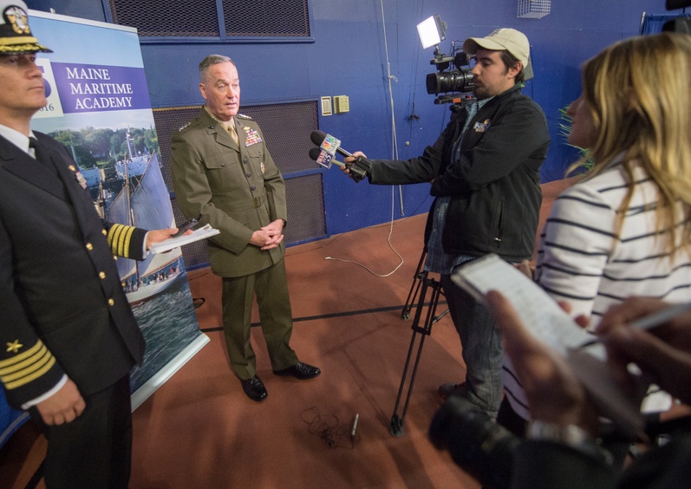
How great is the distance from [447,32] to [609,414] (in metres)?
4.87

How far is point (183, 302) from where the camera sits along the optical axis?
7.86 ft

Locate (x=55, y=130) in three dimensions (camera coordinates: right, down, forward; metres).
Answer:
(-1.25, -0.49, 1.59)

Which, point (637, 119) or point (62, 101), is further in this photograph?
point (62, 101)

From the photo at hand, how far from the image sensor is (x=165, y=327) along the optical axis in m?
2.27

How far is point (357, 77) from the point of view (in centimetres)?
409

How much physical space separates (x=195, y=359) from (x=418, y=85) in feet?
12.4

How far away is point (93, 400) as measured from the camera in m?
1.20

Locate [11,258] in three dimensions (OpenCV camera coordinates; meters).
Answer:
(-0.89, 0.04, 0.98)

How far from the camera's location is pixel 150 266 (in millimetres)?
2102

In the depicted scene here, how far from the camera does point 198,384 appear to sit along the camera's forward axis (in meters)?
2.26

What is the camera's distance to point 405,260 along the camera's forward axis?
3.85 meters

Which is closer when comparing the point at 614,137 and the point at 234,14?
the point at 614,137

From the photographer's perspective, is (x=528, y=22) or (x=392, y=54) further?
(x=528, y=22)

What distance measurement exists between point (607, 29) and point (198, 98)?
6.31m

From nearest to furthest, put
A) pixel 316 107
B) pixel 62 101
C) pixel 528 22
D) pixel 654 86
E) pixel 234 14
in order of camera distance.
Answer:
1. pixel 654 86
2. pixel 62 101
3. pixel 234 14
4. pixel 316 107
5. pixel 528 22

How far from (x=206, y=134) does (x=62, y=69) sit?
64cm

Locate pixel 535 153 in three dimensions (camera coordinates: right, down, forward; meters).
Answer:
(0.79, -0.38, 1.61)

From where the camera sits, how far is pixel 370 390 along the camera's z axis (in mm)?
2156

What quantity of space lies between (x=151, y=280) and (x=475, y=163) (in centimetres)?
181

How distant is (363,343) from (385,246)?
1749 mm

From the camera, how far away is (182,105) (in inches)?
128

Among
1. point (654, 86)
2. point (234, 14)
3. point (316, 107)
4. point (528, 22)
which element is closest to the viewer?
point (654, 86)
